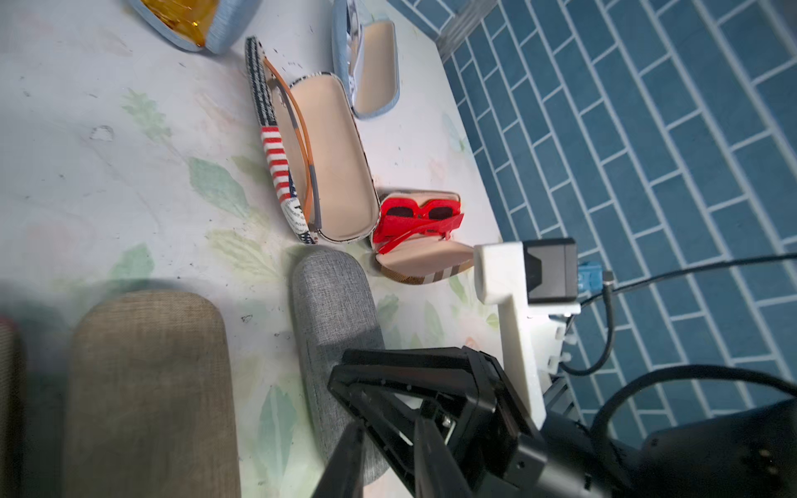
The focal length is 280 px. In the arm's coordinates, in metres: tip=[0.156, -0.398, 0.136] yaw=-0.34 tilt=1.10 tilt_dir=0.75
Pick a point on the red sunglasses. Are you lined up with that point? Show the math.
Red sunglasses: at (416, 213)
Where the gripper would land if lowered vertically: (255, 415)
Error right in the image ~ 0.119 m
Error up in the image ~ 0.182 m
Image right, in the arm's axes = (cos(yaw), sin(yaw)) = (cos(-0.34), sin(-0.34)) = (0.943, -0.333)
Image up, in the arm's axes = (-sin(yaw), cos(yaw)) = (0.333, 0.943)
Move = error right * image right + error up * image up = 0.119 * (0.943, -0.333) + 0.182 * (0.333, 0.943) = (0.173, 0.132) m
Goal = tip + move = (0.156, -0.398) + (0.173, 0.132) = (0.329, -0.266) m
Distance to move = sqrt(0.173**2 + 0.132**2) = 0.218 m
Lined up (within 0.02 m)? 0.218 >= 0.02, so no
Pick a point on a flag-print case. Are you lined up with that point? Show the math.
Flag-print case: at (327, 172)
Where the gripper would land if lowered vertically: (255, 415)
Error right in the image ~ 0.017 m
Error up in the image ~ 0.183 m
Image right, in the arm's axes = (cos(yaw), sin(yaw)) = (cos(-0.34), sin(-0.34)) = (0.943, -0.333)
Image up, in the arm's axes = (-sin(yaw), cos(yaw)) = (0.333, 0.943)
Move = error right * image right + error up * image up = 0.017 * (0.943, -0.333) + 0.183 * (0.333, 0.943) = (0.077, 0.167) m
Goal = tip + move = (0.156, -0.398) + (0.077, 0.167) = (0.233, -0.231) m
Distance to move = sqrt(0.077**2 + 0.167**2) = 0.184 m
Lined up (within 0.02 m)? 0.184 >= 0.02, so no
